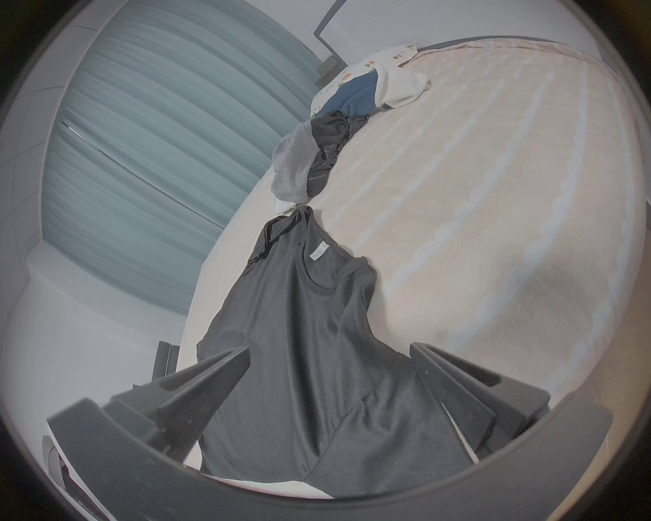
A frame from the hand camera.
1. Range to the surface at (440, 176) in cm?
17
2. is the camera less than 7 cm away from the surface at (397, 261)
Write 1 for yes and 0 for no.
0
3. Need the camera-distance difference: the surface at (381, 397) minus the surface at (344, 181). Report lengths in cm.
-20
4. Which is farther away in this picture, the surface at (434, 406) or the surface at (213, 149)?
surface at (213, 149)
